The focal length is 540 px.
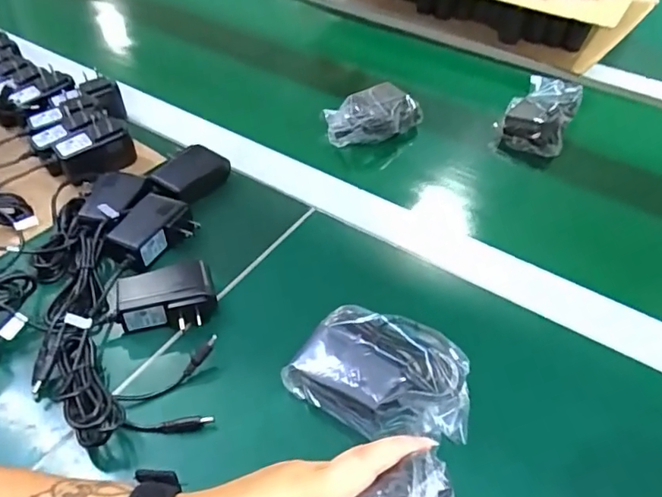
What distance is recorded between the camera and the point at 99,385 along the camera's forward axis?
0.357m

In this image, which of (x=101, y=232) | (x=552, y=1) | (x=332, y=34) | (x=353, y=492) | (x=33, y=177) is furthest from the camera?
(x=332, y=34)

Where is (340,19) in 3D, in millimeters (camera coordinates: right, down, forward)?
(17, -412, 970)

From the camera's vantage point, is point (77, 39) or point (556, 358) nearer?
point (556, 358)

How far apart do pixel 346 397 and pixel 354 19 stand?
790 mm

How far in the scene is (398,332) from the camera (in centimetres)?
37.5

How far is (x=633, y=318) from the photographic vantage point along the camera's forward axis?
0.438 metres

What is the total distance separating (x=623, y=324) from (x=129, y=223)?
423 millimetres

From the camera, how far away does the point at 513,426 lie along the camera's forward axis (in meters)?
0.378

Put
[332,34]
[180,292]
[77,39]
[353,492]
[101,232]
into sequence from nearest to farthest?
[353,492]
[180,292]
[101,232]
[332,34]
[77,39]

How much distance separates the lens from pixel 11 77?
60.4 cm

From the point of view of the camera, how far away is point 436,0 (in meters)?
0.826

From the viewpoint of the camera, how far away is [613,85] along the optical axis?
0.742 m

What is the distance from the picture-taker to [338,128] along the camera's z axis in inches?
24.62

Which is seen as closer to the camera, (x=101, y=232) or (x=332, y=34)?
(x=101, y=232)

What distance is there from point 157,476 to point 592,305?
36.2 centimetres

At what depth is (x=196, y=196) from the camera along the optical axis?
0.526 meters

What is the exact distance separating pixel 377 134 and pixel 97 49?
0.757 meters

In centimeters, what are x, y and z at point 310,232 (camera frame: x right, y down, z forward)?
(-2.0, -1.5, 50.7)

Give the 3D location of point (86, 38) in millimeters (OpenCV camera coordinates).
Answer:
(-485, -417, 1071)

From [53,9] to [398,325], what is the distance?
3.354 ft

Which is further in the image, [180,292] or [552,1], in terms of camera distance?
[552,1]

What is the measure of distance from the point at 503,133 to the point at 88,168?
45.9cm
